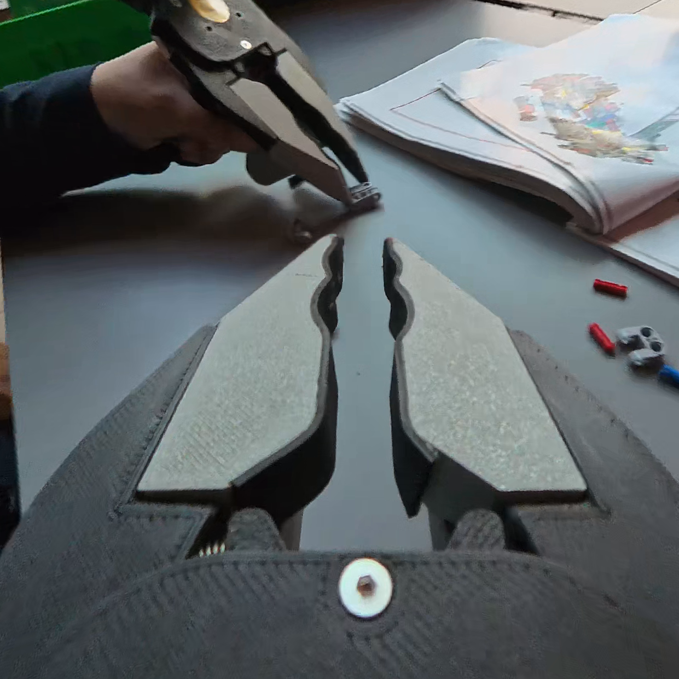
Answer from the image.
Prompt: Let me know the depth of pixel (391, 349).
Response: ~22.7 centimetres

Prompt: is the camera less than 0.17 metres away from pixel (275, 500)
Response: yep

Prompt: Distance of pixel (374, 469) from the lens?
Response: ~19.5 centimetres

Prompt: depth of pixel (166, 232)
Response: ~32.8 centimetres

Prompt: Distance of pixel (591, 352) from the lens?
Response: ~20.3 centimetres

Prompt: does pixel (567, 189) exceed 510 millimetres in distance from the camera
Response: nope

